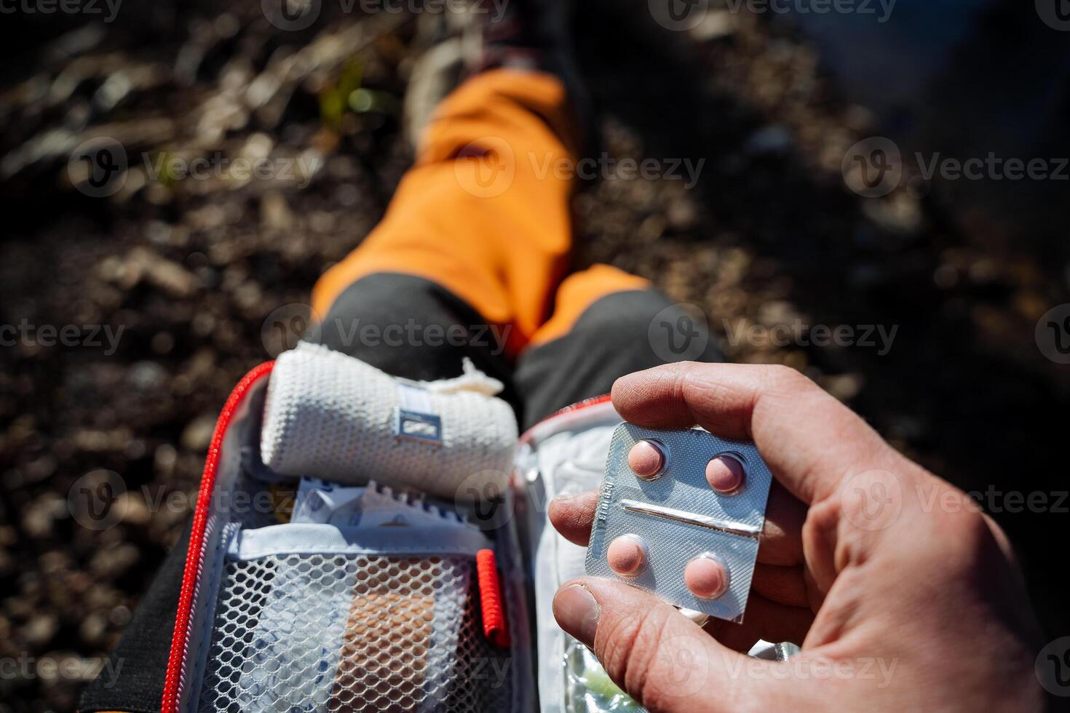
> what is distance of the elastic bandage roll to the camera
A: 0.309 m B: 0.188 m
A
> Out of pixel (536, 306) and the blister pack of pills at pixel (680, 517), which is closer in?
A: pixel (536, 306) B: the blister pack of pills at pixel (680, 517)
B
> which one closer to camera, pixel (664, 495) or pixel (422, 530)?
A: pixel (664, 495) B: pixel (422, 530)
A
> Estimate, in the real 3D scene, the distance from pixel (422, 530) to the elastic bandage roll at pixel (386, 425).
A: 0.038 m B: 0.022 m
A
> What distance separates pixel (664, 495) from the blister pack of pills at pixel (680, 517) in meters?
0.009 m
> 0.1 m — is pixel (903, 605) closer than that to the camera?
A: No B: Yes
A
> how far is pixel (536, 306) from pixel (903, 605) in real life
A: 0.397 m B: 0.235 m
B
